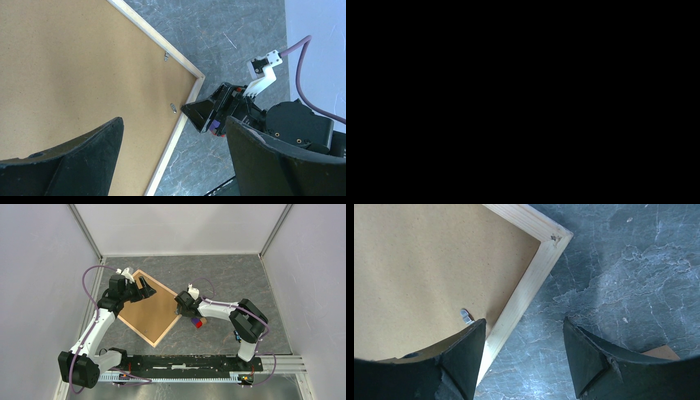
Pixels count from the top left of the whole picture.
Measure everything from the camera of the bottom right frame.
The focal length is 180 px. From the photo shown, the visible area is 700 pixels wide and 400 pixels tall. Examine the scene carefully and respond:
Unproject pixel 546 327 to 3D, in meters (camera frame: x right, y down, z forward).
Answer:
(0.018, 0.023, 0.160)

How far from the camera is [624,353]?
0.08 meters

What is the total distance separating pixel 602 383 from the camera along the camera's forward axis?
0.07 meters

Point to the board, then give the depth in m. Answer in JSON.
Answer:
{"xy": [423, 257], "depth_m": 0.151}

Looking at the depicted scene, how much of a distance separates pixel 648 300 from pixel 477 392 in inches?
7.80

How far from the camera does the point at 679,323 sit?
134mm

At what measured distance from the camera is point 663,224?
0.380ft

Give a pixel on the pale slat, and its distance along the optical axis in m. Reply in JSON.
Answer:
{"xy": [533, 281], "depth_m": 0.130}

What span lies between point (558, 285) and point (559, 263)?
0.057ft

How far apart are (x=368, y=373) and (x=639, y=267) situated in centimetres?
15.4

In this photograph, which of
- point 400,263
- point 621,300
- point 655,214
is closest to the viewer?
point 655,214

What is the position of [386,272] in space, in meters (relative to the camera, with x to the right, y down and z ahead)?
(-0.131, -0.029, 0.164)

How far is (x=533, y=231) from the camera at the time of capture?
118 mm

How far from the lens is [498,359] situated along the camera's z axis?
183 millimetres

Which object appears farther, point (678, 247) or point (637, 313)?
point (637, 313)

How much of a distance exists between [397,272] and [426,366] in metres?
0.14

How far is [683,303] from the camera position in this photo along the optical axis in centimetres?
12.9

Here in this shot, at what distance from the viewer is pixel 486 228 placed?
132 mm

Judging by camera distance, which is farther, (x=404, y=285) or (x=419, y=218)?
(x=404, y=285)
